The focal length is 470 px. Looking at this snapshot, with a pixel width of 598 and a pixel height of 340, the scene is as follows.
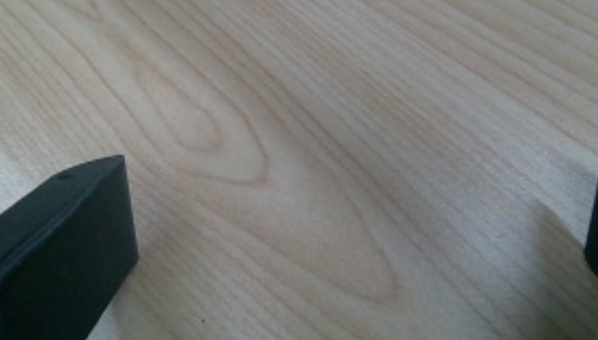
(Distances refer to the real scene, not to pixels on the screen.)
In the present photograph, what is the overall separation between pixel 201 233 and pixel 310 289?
33 mm

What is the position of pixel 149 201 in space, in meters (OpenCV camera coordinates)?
(-0.041, 0.008, 0.131)

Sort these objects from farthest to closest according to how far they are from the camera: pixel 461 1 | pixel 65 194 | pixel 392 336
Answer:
1. pixel 461 1
2. pixel 392 336
3. pixel 65 194

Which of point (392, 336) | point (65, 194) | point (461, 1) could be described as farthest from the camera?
point (461, 1)

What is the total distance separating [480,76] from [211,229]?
9.7 centimetres

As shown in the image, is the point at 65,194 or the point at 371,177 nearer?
the point at 65,194

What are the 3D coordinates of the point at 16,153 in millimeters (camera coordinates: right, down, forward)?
(-82, -5, 138)

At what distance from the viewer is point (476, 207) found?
13.0cm

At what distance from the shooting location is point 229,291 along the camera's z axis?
12.1 centimetres

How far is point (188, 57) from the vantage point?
0.152m

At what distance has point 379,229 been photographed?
128 mm

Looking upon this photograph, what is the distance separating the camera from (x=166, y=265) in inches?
4.88

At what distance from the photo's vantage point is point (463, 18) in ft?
0.523

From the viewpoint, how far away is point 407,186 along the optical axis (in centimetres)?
13.3

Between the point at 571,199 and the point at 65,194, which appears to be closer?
the point at 65,194

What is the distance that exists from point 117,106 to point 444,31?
0.110m

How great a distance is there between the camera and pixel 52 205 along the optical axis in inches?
2.86

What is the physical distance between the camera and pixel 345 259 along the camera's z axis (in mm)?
124

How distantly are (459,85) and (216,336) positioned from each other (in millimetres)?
103

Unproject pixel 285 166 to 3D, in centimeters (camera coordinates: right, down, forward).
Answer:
(-0.4, -0.1, 13.5)

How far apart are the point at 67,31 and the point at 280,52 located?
0.073 meters

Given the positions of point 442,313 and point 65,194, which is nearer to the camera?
point 65,194

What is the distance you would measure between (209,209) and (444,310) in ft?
0.219
